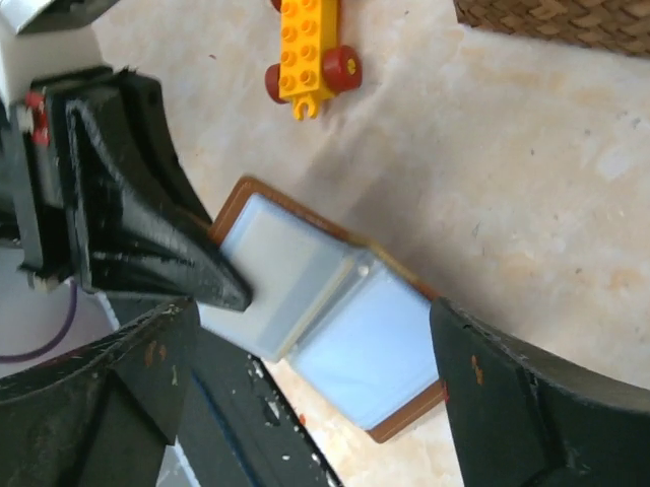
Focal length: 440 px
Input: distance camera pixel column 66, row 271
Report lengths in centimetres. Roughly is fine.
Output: The camera is 21 centimetres from pixel column 66, row 271.
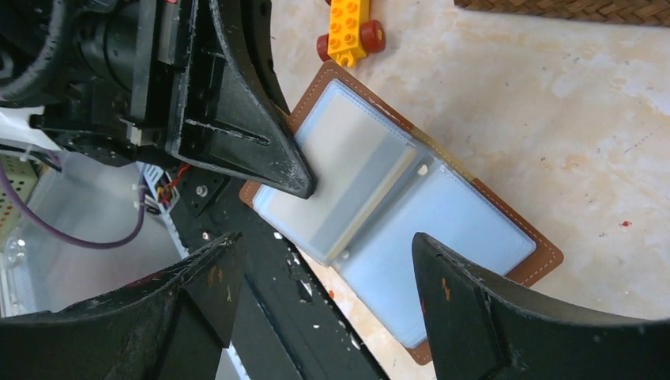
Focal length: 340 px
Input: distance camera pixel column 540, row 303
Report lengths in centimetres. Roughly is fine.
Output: The camera is 8 centimetres from pixel column 540, row 303.
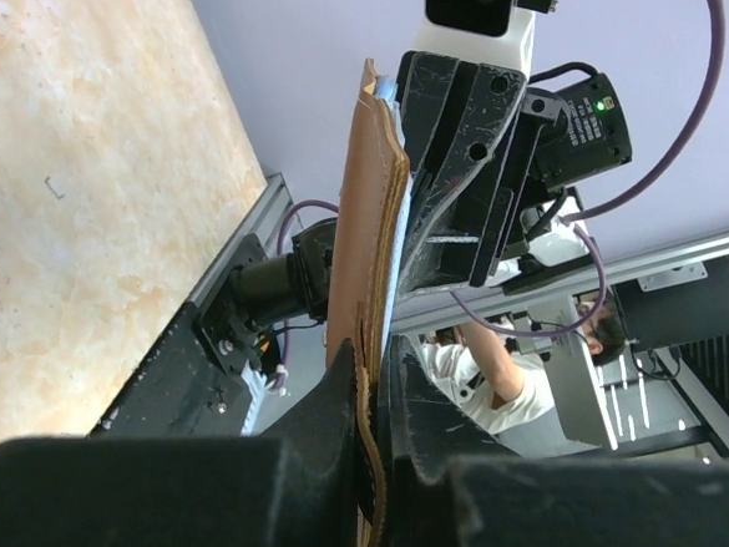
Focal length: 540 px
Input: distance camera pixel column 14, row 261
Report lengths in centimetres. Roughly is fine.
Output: The camera is 29 centimetres from pixel column 14, row 261.
